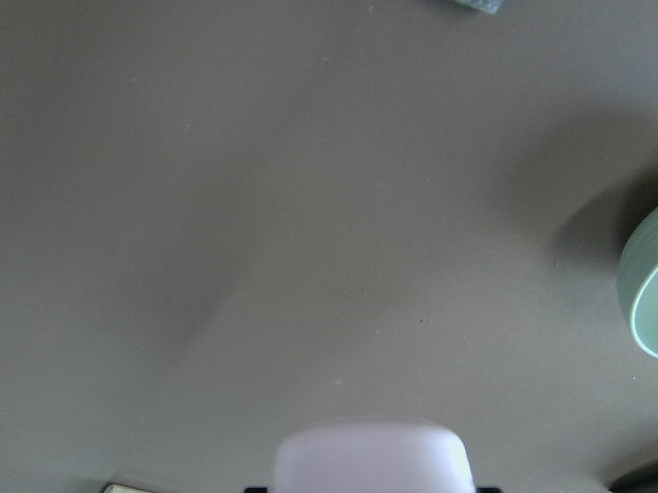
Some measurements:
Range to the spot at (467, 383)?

About 0.404 meters

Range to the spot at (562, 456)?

About 0.483 meters

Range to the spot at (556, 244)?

About 0.319 meters

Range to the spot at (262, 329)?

About 0.353 meters

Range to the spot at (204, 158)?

About 0.269 meters

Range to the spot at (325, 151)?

About 0.270 meters

